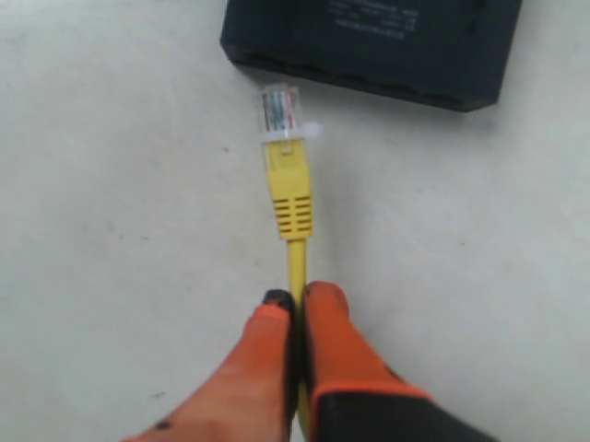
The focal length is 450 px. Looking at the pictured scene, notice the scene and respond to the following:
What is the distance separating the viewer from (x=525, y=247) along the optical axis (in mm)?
163

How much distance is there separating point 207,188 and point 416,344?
0.093 meters

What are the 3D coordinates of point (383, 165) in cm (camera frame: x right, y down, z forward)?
(3.2, -1.3, 16.1)

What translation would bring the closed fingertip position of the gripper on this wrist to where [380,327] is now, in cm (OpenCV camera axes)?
(3.0, 1.1, 4.4)

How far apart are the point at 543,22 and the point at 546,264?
0.279 ft

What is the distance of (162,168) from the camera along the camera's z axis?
159 mm

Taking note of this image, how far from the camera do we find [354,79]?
143mm

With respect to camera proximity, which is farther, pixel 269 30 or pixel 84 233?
pixel 84 233

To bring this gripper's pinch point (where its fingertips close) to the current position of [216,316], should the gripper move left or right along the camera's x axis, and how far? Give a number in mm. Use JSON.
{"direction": "left", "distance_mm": 29}

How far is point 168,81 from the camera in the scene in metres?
0.157

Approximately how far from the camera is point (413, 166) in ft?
0.528

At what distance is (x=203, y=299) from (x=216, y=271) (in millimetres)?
11

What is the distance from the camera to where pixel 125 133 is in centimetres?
15.8

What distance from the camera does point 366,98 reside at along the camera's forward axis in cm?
15.9

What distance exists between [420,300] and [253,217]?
67 millimetres

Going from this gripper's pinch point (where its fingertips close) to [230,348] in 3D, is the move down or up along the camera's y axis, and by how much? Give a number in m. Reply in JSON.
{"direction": "down", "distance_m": 0.019}

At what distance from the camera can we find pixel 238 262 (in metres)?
0.161

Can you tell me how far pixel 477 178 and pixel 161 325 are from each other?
12.3 cm

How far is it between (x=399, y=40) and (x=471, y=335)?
0.347 ft

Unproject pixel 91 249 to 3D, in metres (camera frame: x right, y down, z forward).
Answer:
(-0.071, 0.016, 0.160)

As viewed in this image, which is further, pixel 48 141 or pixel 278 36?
pixel 48 141

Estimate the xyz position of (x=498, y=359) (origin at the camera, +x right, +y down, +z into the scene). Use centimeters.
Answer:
(7.4, 5.7, 16.6)

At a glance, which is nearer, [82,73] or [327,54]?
[327,54]

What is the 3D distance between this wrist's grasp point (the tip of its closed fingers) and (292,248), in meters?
0.023

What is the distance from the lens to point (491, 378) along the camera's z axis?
0.545 ft
